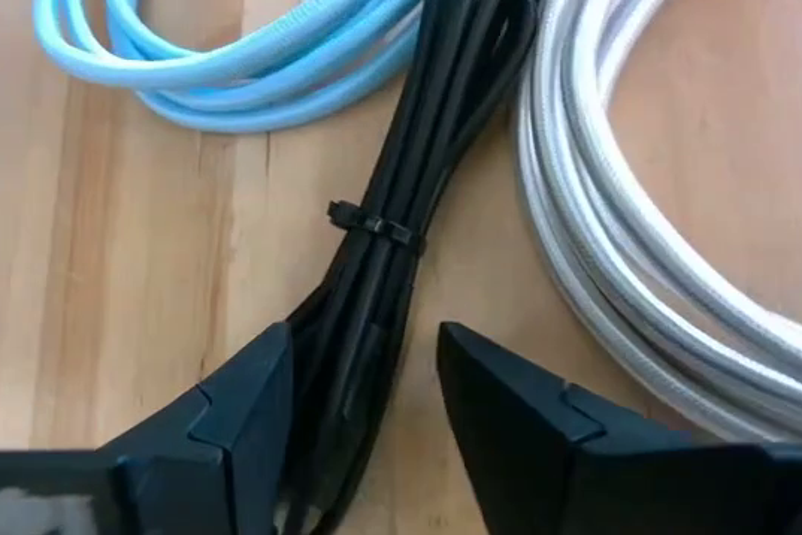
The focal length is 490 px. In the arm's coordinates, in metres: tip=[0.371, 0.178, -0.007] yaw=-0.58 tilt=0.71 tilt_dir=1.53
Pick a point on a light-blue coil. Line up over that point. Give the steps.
Light-blue coil: at (229, 60)
Going straight down, the gripper lands at: (377, 349)
Offset right in the image: about -0.030 m
Offset up in the image: about 0.070 m
Image right, in the arm's axes = (cos(yaw), sin(yaw)) = (cos(-0.58), sin(-0.58)) = (0.836, -0.548)
Image up, in the arm's axes = (-sin(yaw), cos(yaw)) = (0.548, 0.836)
Move = offset right * image right + offset up * image up = -0.030 * (0.836, -0.548) + 0.070 * (0.548, 0.836) = (0.013, 0.075) m
New position = tip + move = (0.371, 0.178) + (0.013, 0.075) = (0.384, 0.253) m
Length of the move = sqrt(0.013^2 + 0.075^2) = 0.076 m
Lined up to begin with (within 0.02 m)? 0.076 >= 0.02, so no
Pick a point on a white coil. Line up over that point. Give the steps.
White coil: at (645, 269)
Going straight down, the gripper lands at: (377, 349)
Offset right in the image: about 0.053 m
Offset up in the image: about 0.012 m
Image right, in the arm's axes = (cos(yaw), sin(yaw)) = (cos(-0.58), sin(-0.58)) = (0.836, -0.548)
Image up, in the arm's axes = (-sin(yaw), cos(yaw)) = (0.548, 0.836)
Move = offset right * image right + offset up * image up = 0.053 * (0.836, -0.548) + 0.012 * (0.548, 0.836) = (0.051, -0.019) m
New position = tip + move = (0.371, 0.178) + (0.051, -0.019) = (0.422, 0.159) m
Length of the move = sqrt(0.051^2 + (-0.019)^2) = 0.054 m
Lined up to begin with (within 0.02 m)? 0.054 >= 0.02, so no
